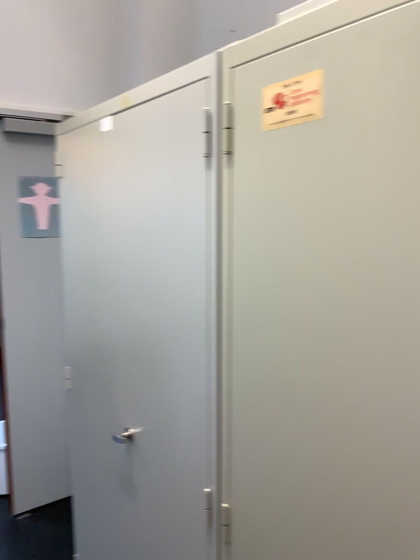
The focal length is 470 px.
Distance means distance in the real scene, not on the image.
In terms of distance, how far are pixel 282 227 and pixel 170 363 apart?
0.47 metres

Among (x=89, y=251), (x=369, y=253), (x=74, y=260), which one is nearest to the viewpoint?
(x=369, y=253)

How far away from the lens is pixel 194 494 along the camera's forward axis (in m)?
1.11

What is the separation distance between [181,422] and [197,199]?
0.51m

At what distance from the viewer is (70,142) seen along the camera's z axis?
5.38 ft

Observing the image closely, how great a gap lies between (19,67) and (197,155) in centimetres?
168

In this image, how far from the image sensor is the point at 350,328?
684mm

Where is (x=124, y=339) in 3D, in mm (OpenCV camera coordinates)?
(-236, 182, 1306)

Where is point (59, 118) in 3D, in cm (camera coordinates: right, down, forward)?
(-54, -56, 167)

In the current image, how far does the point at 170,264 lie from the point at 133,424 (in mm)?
500

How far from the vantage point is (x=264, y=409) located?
33.2 inches

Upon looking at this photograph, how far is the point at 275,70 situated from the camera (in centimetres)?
76

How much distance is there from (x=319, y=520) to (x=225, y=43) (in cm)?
179

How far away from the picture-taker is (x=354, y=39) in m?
0.63

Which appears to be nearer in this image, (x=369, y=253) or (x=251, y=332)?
(x=369, y=253)

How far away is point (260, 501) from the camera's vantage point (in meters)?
0.89

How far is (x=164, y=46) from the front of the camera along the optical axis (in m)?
2.26

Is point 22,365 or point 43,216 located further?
point 22,365

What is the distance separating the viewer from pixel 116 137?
1.33 m

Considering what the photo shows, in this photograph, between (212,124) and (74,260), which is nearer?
(212,124)

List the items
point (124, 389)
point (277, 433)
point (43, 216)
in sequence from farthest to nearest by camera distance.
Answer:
point (43, 216)
point (124, 389)
point (277, 433)

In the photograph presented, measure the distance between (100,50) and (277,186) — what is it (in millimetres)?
1973

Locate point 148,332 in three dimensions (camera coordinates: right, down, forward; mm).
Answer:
(-152, 148, 1178)
